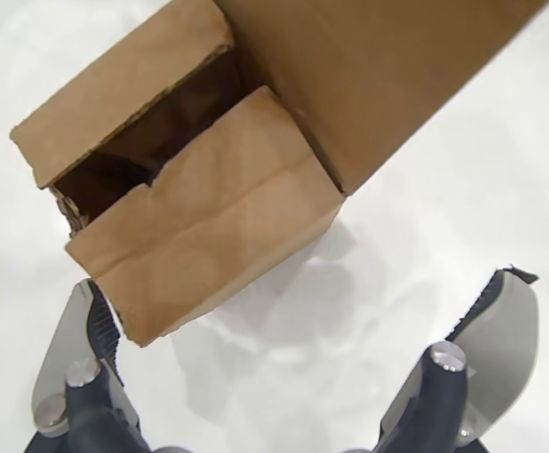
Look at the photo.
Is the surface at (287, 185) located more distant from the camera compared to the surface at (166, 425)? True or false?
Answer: False
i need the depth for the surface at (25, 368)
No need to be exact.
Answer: 19 centimeters
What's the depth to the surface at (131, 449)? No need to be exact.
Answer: 6 centimeters
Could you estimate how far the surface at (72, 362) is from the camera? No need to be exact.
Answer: 9 centimeters
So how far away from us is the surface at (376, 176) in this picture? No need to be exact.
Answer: 18 centimeters
